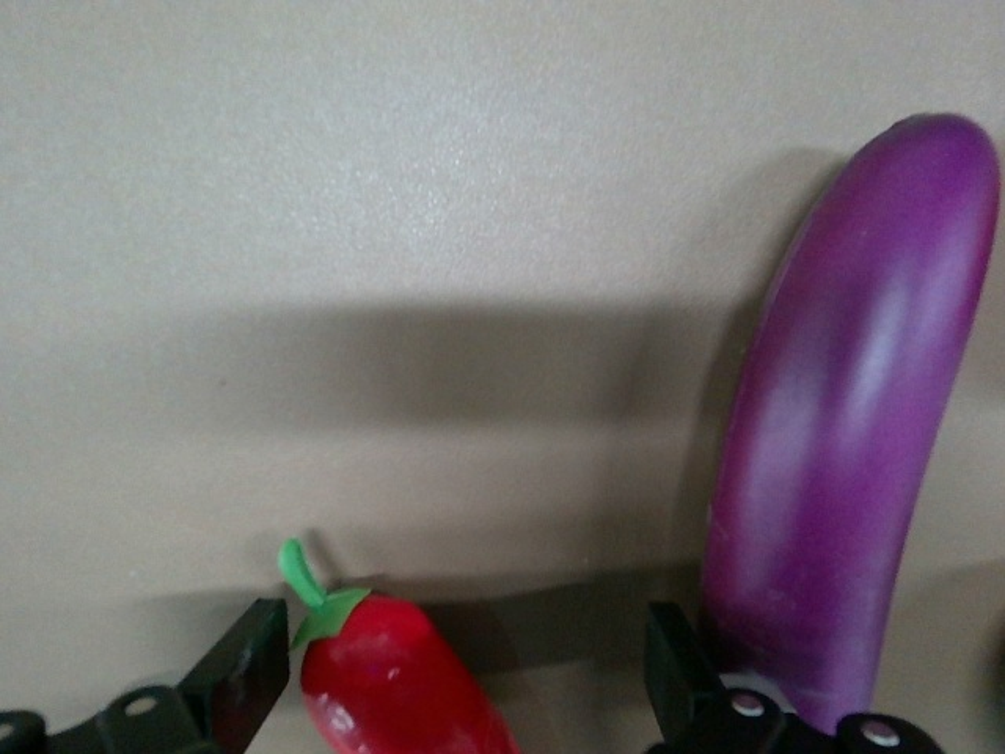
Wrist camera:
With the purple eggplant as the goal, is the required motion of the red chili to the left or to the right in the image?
right
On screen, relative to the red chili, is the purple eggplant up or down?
up
